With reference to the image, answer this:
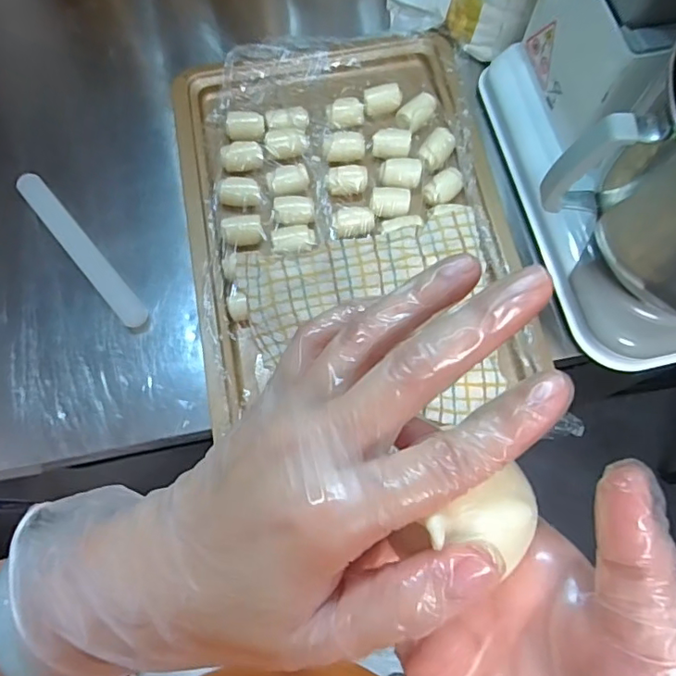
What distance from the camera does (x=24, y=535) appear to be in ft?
0.623

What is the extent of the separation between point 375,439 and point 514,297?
0.055 metres

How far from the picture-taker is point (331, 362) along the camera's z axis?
166 millimetres

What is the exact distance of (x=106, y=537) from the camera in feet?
0.610

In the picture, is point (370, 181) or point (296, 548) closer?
point (296, 548)

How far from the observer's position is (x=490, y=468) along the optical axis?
148 mm

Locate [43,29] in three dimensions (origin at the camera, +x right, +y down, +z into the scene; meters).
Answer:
(-0.397, -0.416, 0.730)

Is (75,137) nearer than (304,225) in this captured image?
No

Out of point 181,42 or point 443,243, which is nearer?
point 443,243

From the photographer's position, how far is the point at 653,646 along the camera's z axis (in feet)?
0.462

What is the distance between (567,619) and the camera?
0.164 meters

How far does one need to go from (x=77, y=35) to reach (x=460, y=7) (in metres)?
0.501

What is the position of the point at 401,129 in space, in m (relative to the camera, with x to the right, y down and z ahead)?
(0.072, -0.238, 0.617)

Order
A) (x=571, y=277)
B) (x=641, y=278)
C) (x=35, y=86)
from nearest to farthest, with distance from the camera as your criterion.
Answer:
(x=641, y=278) → (x=571, y=277) → (x=35, y=86)

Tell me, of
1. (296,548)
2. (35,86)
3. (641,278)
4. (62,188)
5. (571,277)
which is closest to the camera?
(296,548)

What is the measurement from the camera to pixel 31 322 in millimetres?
574

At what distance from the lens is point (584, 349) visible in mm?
559

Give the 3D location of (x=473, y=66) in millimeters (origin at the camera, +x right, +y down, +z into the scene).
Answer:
(169, -338, 675)

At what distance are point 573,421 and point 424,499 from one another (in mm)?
422

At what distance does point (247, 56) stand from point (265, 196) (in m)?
0.186

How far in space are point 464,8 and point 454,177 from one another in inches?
8.82

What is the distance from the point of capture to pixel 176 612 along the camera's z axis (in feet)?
0.538

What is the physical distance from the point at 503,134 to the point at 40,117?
57.1 centimetres
